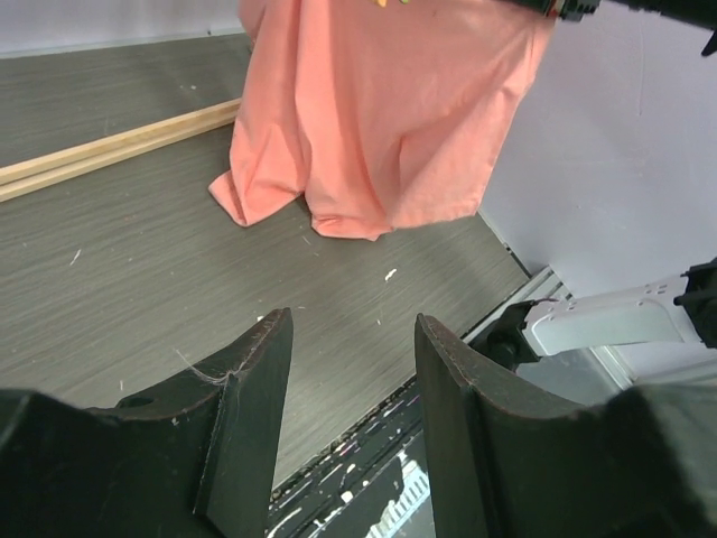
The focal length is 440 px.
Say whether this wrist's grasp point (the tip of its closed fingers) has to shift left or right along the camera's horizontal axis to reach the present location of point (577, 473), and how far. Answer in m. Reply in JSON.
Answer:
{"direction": "right", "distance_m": 0.026}

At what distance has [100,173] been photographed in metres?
0.60

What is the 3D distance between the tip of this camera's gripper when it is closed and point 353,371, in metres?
0.50

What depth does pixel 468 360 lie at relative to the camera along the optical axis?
3.91 inches

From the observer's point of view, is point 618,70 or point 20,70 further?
point 618,70

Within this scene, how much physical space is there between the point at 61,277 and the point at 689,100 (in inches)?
35.08

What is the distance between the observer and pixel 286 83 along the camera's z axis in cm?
60.4

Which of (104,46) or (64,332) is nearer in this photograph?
(64,332)

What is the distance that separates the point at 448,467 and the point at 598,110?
31.47 inches

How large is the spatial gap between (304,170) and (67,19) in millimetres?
417

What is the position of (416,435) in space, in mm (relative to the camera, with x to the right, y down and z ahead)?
(82, 234, 623)

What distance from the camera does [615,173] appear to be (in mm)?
745

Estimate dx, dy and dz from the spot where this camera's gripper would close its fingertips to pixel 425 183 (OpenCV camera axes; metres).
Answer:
(0.081, -0.121, 0.371)

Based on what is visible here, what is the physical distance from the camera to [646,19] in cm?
63.2

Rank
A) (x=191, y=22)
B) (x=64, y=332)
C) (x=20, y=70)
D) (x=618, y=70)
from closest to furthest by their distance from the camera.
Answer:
(x=64, y=332)
(x=20, y=70)
(x=618, y=70)
(x=191, y=22)

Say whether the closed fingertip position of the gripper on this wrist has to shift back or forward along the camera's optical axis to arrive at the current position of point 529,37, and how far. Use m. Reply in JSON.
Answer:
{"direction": "forward", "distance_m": 0.245}

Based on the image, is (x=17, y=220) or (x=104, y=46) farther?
(x=104, y=46)

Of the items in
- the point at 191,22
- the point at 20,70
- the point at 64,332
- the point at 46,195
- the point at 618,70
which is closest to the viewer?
the point at 64,332

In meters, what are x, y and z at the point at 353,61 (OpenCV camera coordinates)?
(-0.006, -0.269, 0.560)

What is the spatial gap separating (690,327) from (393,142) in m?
0.39

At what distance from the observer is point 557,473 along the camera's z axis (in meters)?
0.05

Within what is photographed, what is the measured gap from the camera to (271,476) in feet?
0.38

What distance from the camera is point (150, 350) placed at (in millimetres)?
533

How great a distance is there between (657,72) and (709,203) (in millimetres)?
216

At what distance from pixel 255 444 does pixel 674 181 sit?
2.660 feet

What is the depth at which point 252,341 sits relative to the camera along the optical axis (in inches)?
4.37

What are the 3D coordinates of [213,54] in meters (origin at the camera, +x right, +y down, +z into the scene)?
(-0.262, -0.392, 0.787)
